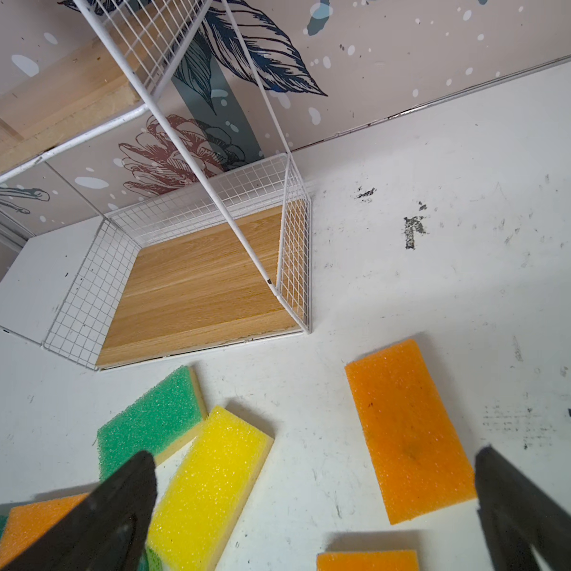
true width of the orange sponge (mm) = 67
